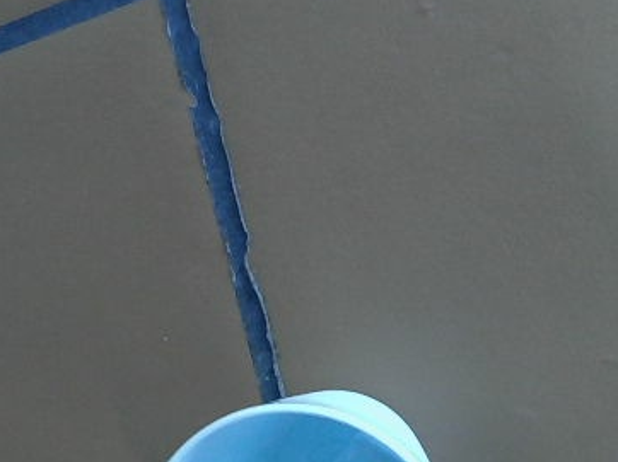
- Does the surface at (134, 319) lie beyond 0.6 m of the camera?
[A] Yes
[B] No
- B
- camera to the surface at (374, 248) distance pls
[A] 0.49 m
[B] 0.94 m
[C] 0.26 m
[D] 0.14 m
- C
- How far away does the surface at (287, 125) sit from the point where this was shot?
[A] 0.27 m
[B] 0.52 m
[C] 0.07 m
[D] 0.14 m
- A
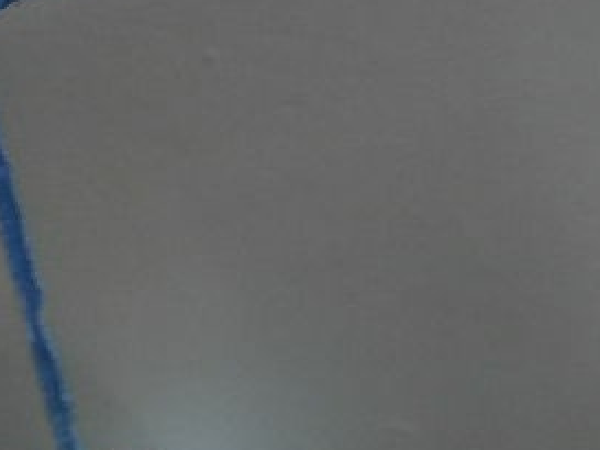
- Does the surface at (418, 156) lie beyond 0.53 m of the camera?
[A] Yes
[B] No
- B
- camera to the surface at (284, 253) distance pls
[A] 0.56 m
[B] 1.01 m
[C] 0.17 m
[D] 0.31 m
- D
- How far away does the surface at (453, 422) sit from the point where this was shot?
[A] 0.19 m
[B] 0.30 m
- B
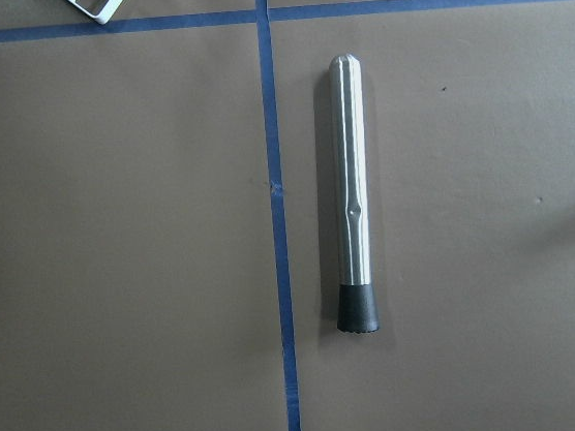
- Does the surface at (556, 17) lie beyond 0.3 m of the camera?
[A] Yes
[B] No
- A
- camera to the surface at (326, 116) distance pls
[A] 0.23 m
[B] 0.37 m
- B
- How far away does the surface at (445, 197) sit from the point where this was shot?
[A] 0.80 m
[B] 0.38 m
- B
